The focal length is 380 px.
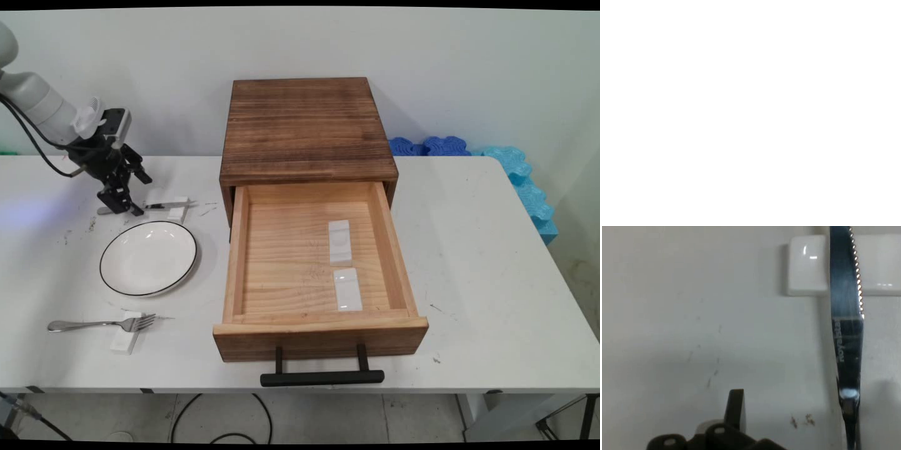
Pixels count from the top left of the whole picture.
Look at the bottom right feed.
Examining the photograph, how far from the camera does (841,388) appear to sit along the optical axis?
204 millimetres

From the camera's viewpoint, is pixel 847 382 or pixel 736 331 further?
pixel 736 331

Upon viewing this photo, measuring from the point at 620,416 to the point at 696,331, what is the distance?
0.073m

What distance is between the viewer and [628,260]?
0.819ft

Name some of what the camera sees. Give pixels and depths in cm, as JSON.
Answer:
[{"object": "table knife", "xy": [845, 328], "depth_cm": 20.2}]

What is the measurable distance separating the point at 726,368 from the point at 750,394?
2.2 centimetres

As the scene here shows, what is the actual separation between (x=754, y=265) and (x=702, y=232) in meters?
0.039

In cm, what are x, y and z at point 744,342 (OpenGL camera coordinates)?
(-0.4, -0.3, -23.2)

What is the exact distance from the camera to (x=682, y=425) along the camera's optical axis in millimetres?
236

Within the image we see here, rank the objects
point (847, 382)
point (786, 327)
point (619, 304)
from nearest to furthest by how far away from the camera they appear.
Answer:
point (847, 382) → point (786, 327) → point (619, 304)

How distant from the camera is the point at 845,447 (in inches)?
8.52

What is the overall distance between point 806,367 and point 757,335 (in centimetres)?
3.6

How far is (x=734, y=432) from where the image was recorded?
0.431 feet

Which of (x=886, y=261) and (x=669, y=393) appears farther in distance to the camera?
(x=669, y=393)

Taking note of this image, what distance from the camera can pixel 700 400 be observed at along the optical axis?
23.5 centimetres

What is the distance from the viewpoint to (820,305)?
22.4 cm

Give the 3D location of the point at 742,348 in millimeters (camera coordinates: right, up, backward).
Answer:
(-5, -7, -232)

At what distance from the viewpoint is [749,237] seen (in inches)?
9.28
